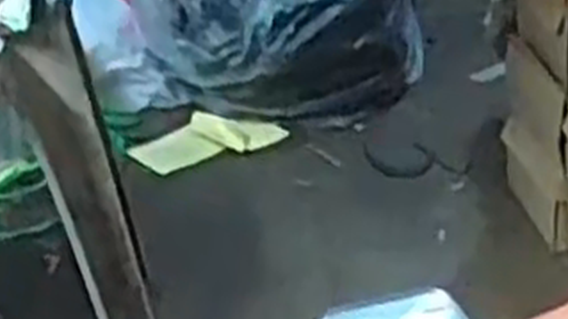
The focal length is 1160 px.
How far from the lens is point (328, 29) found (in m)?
1.57

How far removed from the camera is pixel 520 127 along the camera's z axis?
54.77 inches

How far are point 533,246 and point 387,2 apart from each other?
0.45m

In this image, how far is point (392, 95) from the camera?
1.62 metres

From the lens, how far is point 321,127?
1582mm

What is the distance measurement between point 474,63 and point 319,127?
0.975ft

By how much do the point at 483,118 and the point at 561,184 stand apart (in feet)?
1.12

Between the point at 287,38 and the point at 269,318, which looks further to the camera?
the point at 287,38

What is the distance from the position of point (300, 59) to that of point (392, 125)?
0.15 metres

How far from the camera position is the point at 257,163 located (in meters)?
1.48

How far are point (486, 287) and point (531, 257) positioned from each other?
7.2cm

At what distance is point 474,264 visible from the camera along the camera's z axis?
1.33 m

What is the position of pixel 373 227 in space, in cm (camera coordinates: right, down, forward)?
(10.5, 8.0, 137.1)

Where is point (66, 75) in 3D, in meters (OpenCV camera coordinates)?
(-0.182, -0.070, 0.984)

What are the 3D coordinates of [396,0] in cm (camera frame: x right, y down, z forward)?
(15.9, -22.4, 164.5)

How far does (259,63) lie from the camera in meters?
1.55

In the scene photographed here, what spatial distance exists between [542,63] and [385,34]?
403 millimetres

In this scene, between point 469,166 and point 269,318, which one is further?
point 469,166

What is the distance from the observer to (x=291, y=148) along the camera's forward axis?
5.005ft

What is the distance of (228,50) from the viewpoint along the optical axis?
1.53 meters
